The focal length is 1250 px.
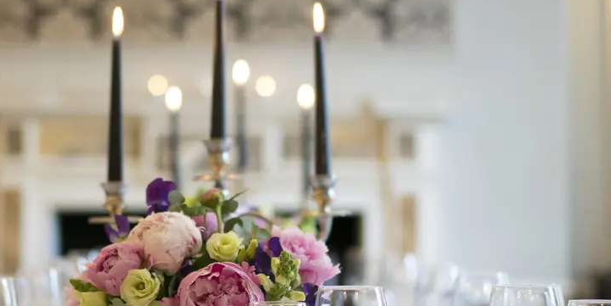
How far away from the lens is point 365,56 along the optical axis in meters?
4.66

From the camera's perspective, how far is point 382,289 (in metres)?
1.18

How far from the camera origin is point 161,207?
151 cm

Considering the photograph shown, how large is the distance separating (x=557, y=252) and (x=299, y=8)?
1.31m

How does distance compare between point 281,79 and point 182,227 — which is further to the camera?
point 281,79

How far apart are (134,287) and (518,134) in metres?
3.54

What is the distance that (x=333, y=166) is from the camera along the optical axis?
4600mm

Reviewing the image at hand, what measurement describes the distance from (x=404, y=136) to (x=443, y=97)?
21cm

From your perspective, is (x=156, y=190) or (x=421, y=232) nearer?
(x=156, y=190)

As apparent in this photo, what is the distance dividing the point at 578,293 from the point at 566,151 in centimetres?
63

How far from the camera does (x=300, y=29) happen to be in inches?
184

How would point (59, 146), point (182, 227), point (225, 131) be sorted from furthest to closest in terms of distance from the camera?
1. point (59, 146)
2. point (225, 131)
3. point (182, 227)

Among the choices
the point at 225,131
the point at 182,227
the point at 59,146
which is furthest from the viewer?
the point at 59,146

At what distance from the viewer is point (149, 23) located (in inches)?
183

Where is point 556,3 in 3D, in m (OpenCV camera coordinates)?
(0.93, -0.56, 4.71)

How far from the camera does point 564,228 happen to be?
4.68m

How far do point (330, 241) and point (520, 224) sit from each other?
0.79m

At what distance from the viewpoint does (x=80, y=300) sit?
4.43 ft

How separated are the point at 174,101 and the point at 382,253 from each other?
2.19m

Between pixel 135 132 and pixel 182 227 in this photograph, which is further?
pixel 135 132

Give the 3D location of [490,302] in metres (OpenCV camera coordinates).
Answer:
(0.19, 0.15, 1.31)

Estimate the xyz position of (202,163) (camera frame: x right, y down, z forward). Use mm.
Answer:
(-383, 38, 4632)

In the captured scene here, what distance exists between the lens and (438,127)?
184 inches
